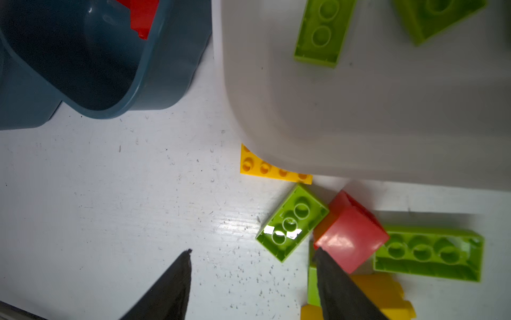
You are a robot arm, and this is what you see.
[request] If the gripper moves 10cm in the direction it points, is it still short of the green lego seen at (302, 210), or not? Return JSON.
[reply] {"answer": false}
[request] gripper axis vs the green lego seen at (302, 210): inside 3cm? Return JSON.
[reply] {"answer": false}
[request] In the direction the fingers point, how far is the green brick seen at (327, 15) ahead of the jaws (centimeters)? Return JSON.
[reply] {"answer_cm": 8.9}
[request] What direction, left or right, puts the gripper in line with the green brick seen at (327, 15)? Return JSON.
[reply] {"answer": "right"}
